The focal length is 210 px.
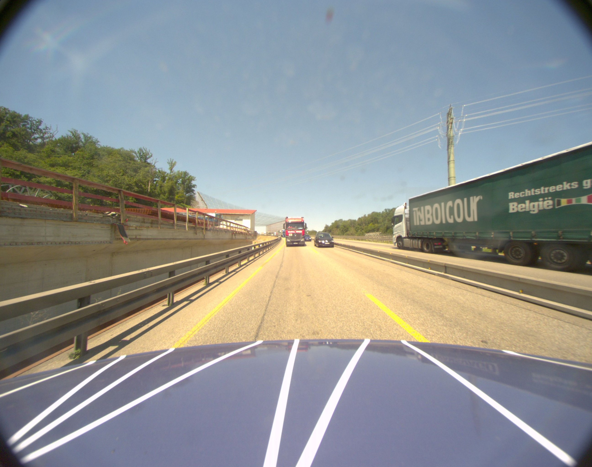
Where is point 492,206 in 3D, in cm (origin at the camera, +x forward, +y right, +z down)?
(937, 880, -135)

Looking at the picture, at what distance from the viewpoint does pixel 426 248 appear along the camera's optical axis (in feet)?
46.5

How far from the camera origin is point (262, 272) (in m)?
9.49

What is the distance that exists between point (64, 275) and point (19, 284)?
1356 mm

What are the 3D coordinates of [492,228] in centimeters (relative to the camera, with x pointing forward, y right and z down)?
(939, 882, -34)

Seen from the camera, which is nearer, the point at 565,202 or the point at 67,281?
the point at 565,202

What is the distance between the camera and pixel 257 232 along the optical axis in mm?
57483

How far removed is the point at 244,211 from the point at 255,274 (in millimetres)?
47968

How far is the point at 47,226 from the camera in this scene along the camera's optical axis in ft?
22.3

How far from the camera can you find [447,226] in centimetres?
1224

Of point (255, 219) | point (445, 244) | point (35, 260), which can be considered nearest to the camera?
point (35, 260)

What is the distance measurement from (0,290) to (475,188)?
61.6ft

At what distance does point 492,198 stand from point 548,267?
11.3 feet

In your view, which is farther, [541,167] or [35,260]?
[541,167]

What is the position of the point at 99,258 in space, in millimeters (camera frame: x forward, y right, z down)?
(9815, -9361, 1060)

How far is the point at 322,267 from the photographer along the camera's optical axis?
33.3 feet

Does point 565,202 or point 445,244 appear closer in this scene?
point 565,202

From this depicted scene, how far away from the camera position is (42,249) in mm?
6617

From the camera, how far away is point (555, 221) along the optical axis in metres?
7.12

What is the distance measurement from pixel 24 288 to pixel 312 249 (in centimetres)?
1816

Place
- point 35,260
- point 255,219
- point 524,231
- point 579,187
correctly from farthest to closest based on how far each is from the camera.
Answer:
point 255,219, point 524,231, point 35,260, point 579,187

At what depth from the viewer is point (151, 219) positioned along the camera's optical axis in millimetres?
11669

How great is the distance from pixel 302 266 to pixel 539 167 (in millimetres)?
9988
